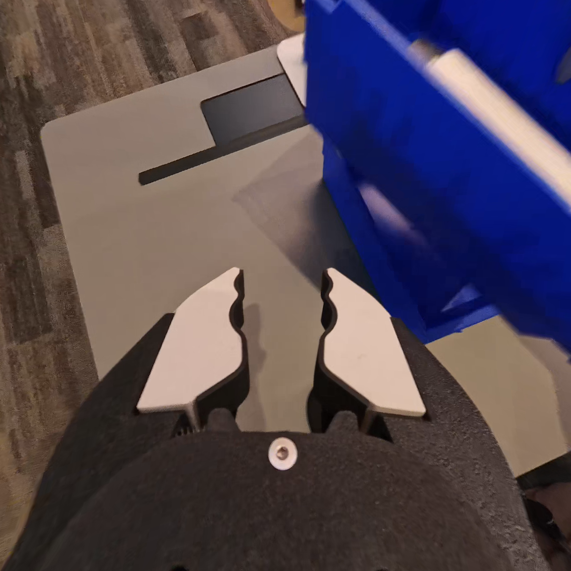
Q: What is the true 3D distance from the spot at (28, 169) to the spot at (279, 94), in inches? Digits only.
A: 61.9
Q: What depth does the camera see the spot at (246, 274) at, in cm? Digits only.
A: 35.6
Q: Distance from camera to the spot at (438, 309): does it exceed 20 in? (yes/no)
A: No.
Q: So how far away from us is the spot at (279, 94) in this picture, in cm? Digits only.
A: 41.9
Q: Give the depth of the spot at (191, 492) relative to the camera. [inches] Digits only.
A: 1.7
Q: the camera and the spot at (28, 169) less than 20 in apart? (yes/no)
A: No.
